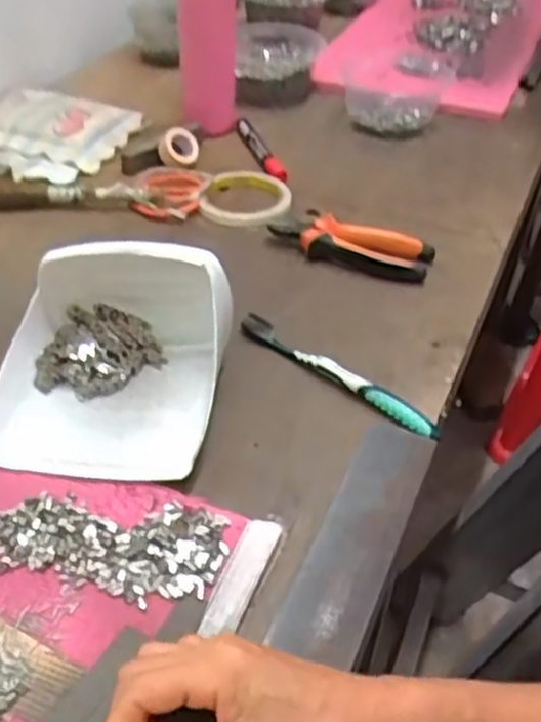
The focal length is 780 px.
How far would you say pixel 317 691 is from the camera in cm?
34.4

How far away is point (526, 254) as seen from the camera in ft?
6.660

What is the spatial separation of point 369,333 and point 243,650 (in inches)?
13.79

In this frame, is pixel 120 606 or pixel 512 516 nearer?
pixel 120 606

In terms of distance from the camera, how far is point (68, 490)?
0.491 metres

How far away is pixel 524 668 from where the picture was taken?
635mm

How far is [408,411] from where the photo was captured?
558mm

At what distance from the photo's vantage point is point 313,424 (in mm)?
564

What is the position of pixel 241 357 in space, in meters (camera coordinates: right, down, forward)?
(-0.024, -0.003, 0.626)

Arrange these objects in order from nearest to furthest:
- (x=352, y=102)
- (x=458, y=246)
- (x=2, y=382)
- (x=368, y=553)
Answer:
(x=368, y=553), (x=2, y=382), (x=458, y=246), (x=352, y=102)

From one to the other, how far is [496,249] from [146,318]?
346 mm

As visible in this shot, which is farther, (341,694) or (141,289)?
(141,289)

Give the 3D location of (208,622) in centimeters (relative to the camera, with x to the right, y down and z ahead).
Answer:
(-3.5, 14.6, 42.8)

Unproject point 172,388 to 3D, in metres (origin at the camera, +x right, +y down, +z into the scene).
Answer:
(-0.072, 0.020, 0.570)

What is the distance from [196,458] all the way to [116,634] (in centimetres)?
12.6

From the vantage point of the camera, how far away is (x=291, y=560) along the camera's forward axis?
18.87 inches

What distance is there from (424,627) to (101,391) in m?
0.757

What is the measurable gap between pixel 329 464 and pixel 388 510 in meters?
0.055

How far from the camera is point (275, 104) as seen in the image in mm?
1007

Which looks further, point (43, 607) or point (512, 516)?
point (512, 516)

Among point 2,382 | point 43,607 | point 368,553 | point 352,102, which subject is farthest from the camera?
point 352,102

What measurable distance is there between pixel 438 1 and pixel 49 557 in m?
1.177

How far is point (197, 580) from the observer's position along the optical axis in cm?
44.1
